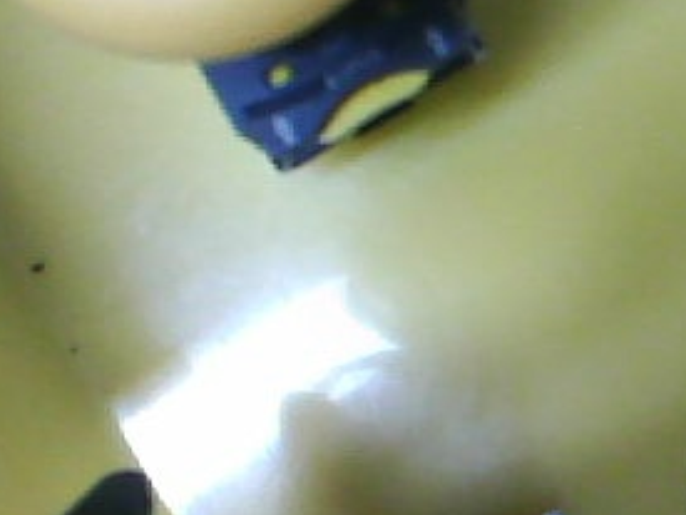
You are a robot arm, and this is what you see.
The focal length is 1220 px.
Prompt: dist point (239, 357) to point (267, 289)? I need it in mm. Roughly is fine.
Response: Approx. 10mm

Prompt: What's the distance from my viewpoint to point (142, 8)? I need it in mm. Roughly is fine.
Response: Approx. 93mm

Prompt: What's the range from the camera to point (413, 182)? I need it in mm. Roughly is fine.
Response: Approx. 165mm

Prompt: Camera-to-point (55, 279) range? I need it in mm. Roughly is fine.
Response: Approx. 170mm

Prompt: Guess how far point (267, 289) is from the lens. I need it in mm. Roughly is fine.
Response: Approx. 167mm

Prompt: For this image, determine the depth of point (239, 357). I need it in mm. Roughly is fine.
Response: Approx. 167mm

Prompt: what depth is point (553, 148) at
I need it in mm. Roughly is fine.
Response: Approx. 163mm

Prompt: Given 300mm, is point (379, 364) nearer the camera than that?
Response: Yes

